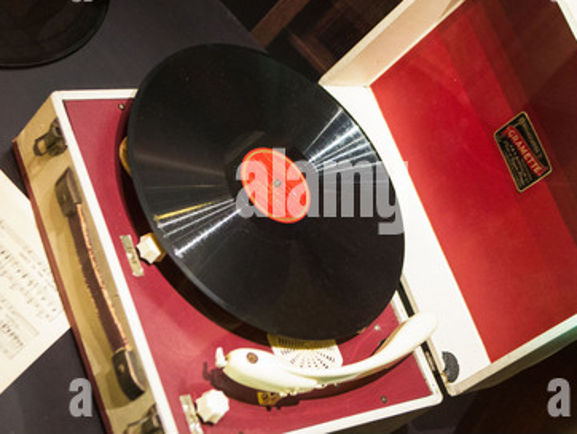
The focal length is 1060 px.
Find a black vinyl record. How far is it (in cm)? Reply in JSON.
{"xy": [246, 220], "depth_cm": 95.9}
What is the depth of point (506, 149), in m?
1.092
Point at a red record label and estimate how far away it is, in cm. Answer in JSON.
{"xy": [274, 185], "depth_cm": 100.4}
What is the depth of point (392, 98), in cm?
120.7
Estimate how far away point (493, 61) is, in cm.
109.9
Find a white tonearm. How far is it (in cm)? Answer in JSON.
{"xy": [316, 378], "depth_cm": 91.2}
